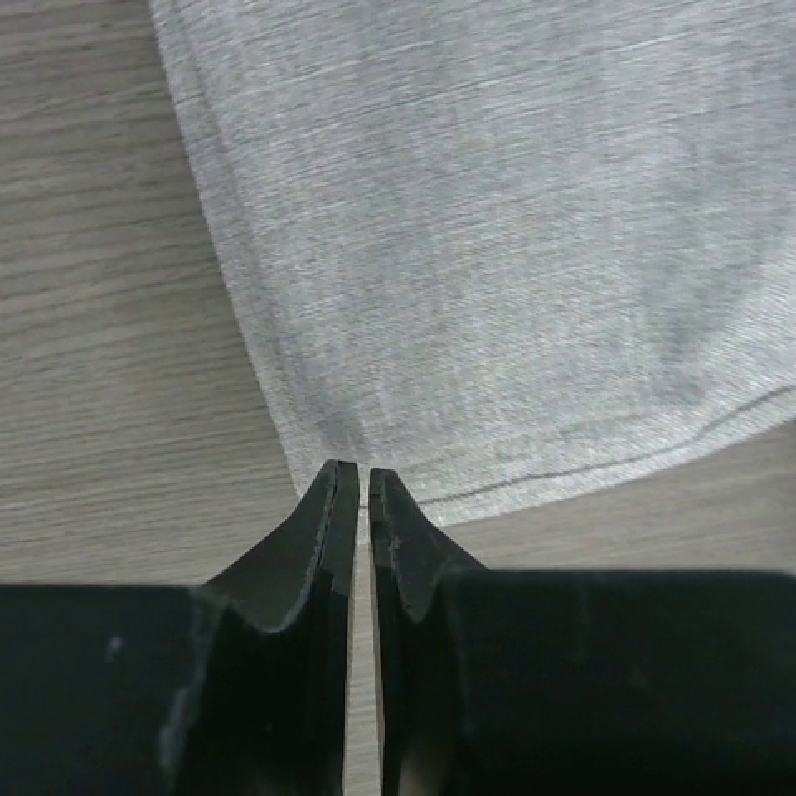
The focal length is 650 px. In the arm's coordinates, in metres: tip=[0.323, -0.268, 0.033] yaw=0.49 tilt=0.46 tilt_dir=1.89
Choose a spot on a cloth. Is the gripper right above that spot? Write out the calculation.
Cloth: at (548, 249)
Going straight down, the gripper lands at: (354, 447)
Gap right in the image ≈ 0.043 m
Gap up in the image ≈ 0.049 m
Image right, in the arm's axes = (cos(yaw), sin(yaw)) = (cos(0.49), sin(0.49)) = (0.882, 0.471)
Image up, in the arm's axes = (-sin(yaw), cos(yaw)) = (-0.471, 0.882)
Move = gap right × image right + gap up × image up = 0.043 × (0.882, 0.471) + 0.049 × (-0.471, 0.882) = (0.015, 0.063) m
Target = tip + move = (0.323, -0.268) + (0.015, 0.063) = (0.338, -0.205) m
Distance to move = √(0.015² + 0.063²) = 0.065 m
Lined up (within 0.02 m)? 0.065 ≥ 0.02, so no
